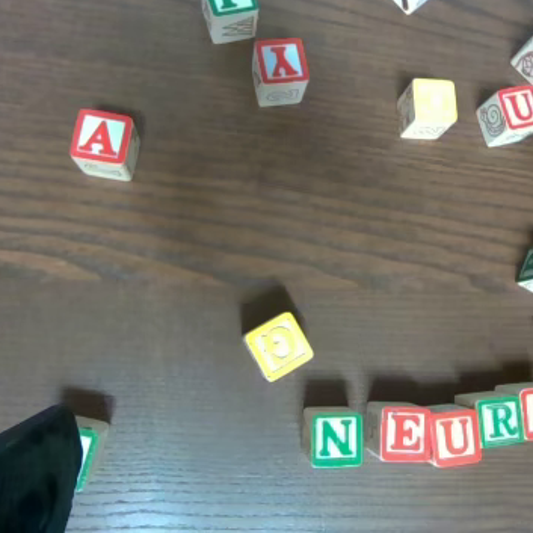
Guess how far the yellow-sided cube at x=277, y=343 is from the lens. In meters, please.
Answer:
approximately 0.28 meters
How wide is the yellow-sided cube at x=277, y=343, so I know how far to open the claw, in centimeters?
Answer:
approximately 3 centimeters
